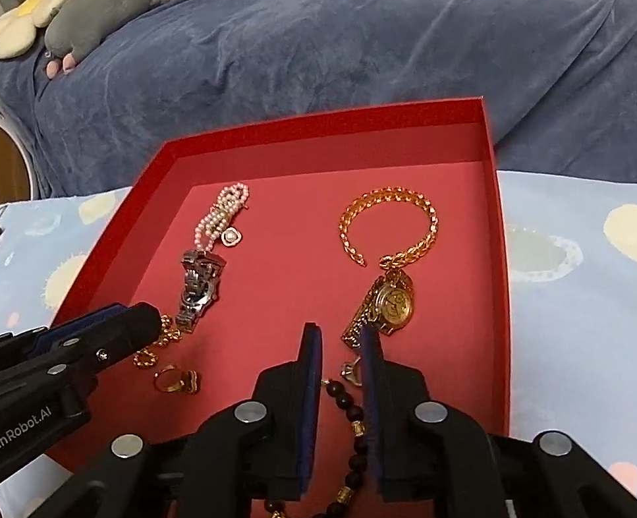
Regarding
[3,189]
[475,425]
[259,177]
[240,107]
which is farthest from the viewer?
[3,189]

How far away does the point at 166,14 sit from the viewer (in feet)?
2.74

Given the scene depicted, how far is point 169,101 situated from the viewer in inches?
29.77

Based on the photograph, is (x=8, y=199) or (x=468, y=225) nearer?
(x=468, y=225)

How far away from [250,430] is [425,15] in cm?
62.5

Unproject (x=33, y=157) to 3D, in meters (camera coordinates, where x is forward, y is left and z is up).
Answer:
(0.980, 0.871, 0.285)

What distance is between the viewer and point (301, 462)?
71 millimetres

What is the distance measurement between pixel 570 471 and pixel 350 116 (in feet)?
0.76

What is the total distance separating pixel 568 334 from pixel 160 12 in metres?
1.11

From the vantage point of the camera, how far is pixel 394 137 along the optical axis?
0.25m

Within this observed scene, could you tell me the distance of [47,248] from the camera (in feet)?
1.14

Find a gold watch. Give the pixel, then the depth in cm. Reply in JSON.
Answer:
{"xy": [390, 305], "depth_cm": 19.2}

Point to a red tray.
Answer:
(495, 262)

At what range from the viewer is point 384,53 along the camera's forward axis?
0.57 meters

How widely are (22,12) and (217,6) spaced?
0.77 m

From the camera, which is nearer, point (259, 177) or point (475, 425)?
point (475, 425)

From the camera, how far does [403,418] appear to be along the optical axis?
0.261 feet

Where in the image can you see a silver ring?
[352, 372]

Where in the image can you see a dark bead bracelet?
(352, 412)

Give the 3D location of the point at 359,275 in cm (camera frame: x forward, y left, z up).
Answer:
(22.2, -2.2, -0.9)

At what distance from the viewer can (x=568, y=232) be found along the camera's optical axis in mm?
197
